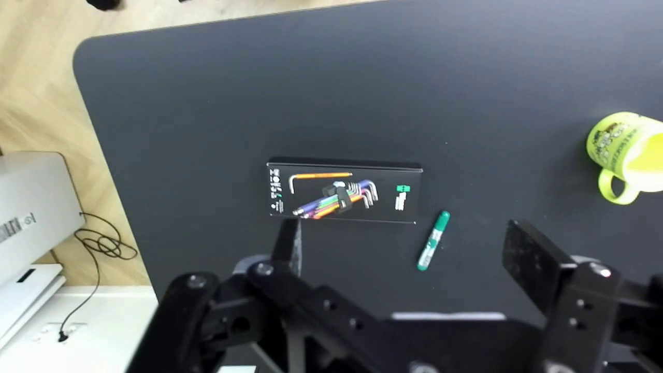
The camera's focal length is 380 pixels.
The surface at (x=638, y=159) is 93 mm above the tabletop.
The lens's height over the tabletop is 585 mm.
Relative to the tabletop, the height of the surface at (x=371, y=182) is 34 mm.
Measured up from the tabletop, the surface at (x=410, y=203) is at 34 mm.
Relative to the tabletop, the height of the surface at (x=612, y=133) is 47 mm.
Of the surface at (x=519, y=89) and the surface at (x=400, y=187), the surface at (x=400, y=187) is higher.
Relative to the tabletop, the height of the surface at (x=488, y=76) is 0 mm.
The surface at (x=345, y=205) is 33 mm above the tabletop.
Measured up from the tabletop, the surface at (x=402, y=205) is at 34 mm.
